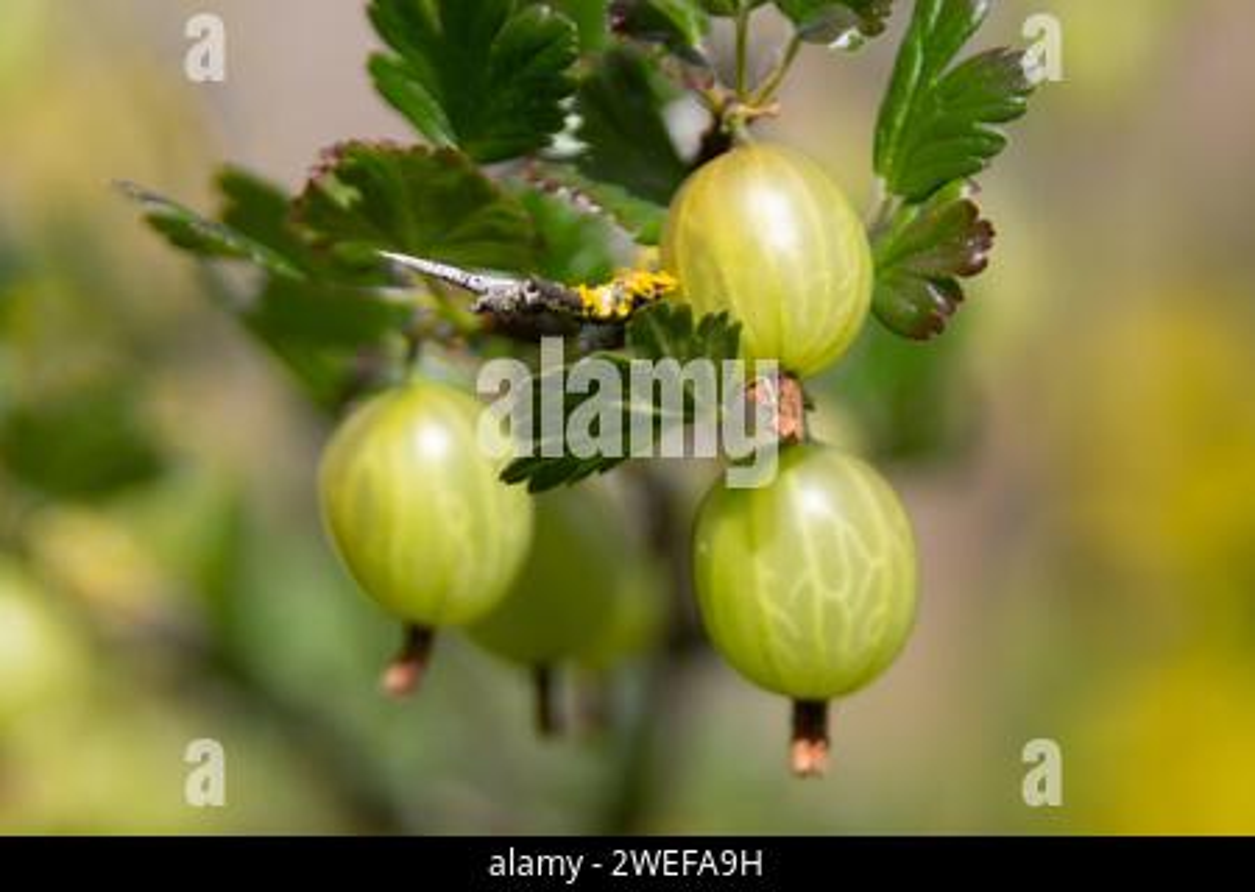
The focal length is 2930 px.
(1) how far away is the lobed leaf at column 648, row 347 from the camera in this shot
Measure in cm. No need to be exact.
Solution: roughly 22 cm
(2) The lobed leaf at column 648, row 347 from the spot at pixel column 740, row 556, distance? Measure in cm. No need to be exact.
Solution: roughly 2 cm
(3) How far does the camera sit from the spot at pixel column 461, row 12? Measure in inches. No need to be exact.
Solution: roughly 9 in
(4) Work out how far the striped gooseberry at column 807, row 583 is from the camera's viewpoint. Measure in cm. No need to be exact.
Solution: roughly 23 cm
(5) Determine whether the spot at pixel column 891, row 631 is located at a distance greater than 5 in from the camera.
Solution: yes
